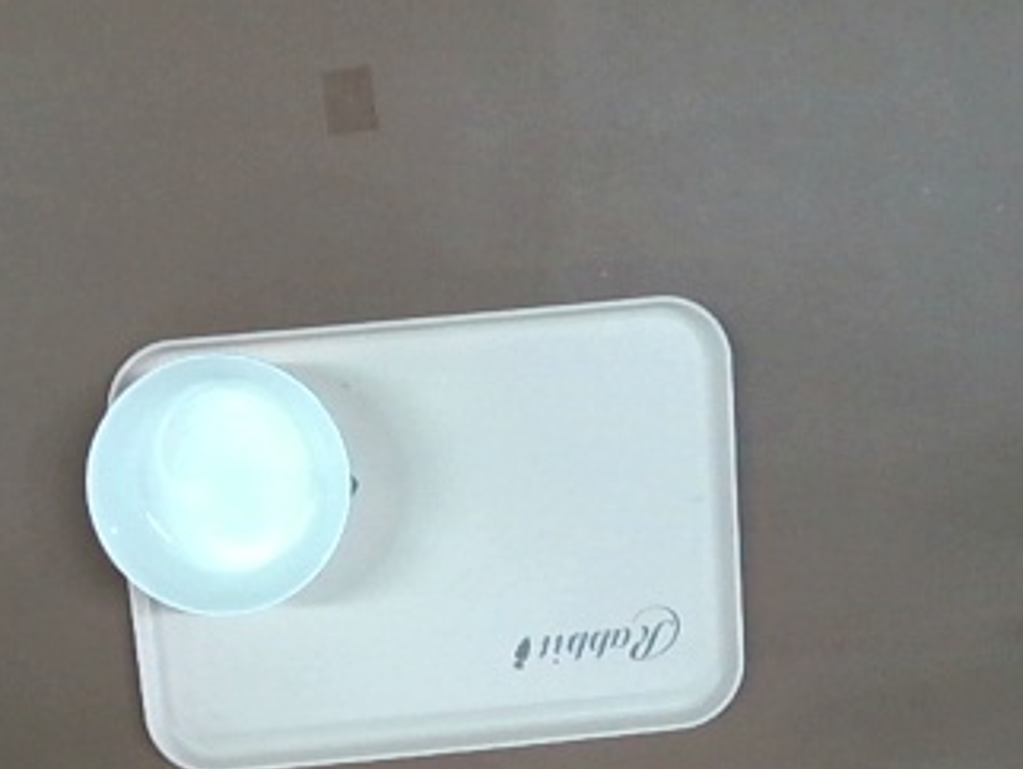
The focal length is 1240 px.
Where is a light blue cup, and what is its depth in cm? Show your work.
Pixel: (217, 462)
Endpoints: (203, 356), (235, 611)
Span in the image = √((235 - 203)² + (611 - 356)²) = 257 px
Real span ≈ 11.9 cm
Distance from the camera = focal length × real span / span in the image = 1240 × 11.9 / 257 = 57.4 cm
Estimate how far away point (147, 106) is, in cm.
58.1
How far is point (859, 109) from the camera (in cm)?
59.4
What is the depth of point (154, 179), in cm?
58.7
